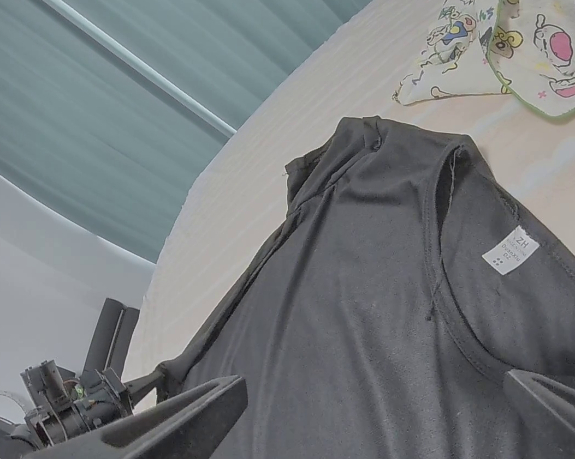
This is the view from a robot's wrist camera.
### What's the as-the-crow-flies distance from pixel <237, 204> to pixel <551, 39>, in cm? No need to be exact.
Straight-line distance, pixel <237, 204> to pixel <551, 39>: 60 cm.

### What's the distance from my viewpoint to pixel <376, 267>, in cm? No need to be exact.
The z-distance from the camera to pixel <376, 267> is 22 cm.

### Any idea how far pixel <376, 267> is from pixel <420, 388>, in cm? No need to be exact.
Between pixel <376, 267> and pixel <420, 388>, the distance is 10 cm.

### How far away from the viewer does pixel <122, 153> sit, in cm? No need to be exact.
The depth of pixel <122, 153> is 183 cm.

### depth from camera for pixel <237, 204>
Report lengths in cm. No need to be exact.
Seen from the camera, pixel <237, 204> lies at a depth of 64 cm.

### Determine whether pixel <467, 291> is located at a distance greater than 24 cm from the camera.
No

